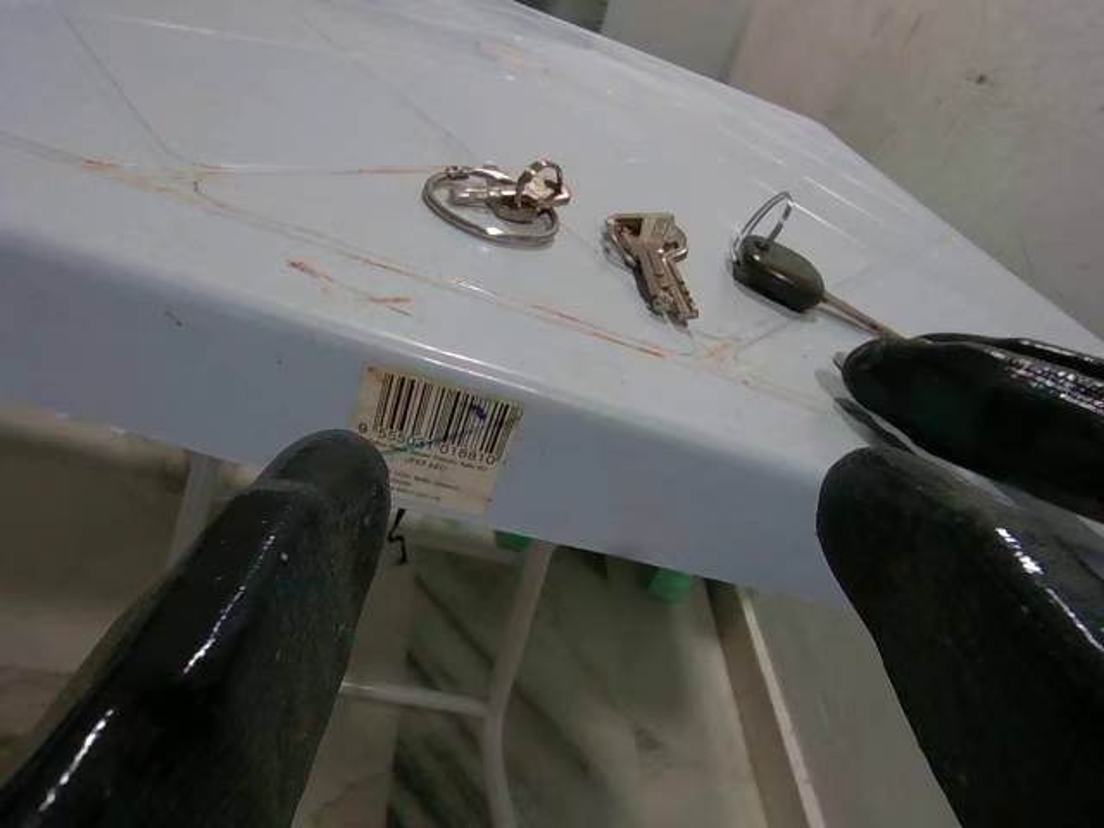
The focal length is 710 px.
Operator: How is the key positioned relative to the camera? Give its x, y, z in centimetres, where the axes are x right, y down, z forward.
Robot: (2.9, -5.8, 23.4)
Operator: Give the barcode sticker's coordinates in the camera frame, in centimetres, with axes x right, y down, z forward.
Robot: (-2.6, 0.5, 15.9)
